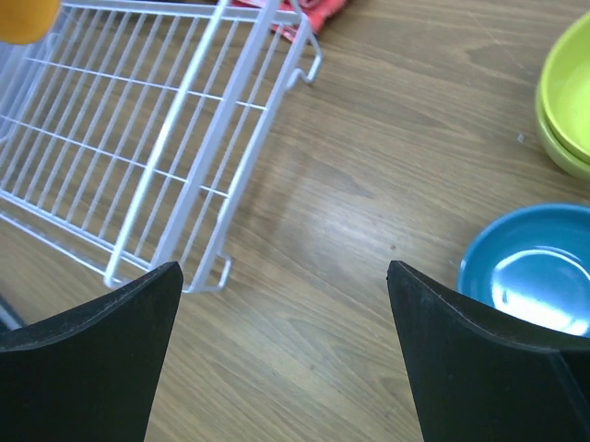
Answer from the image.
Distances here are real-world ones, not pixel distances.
Point [359, 167] from point [288, 80], distance?
~3.9 in
Point [415, 244] from point [123, 269], distance?
~12.1 in
Point [476, 212] from point [398, 426], distance?
~6.9 in
i need the depth for point [398, 426]
~10.7 in
Estimate depth: point [336, 287].
~12.2 in
